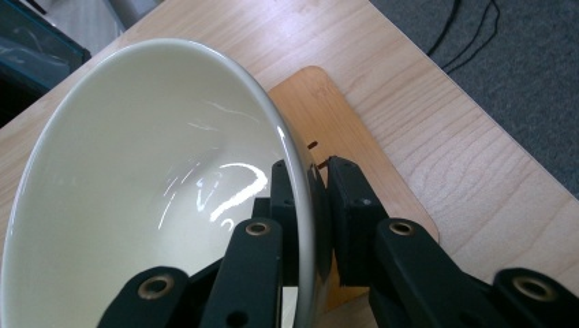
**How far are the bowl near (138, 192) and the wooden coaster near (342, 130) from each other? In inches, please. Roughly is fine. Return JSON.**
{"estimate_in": 5}

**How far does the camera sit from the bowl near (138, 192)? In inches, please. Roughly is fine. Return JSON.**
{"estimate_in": 7}

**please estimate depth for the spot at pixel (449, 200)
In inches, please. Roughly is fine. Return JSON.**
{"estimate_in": 5}

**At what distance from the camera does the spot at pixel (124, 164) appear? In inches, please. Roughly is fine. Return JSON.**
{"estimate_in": 7}

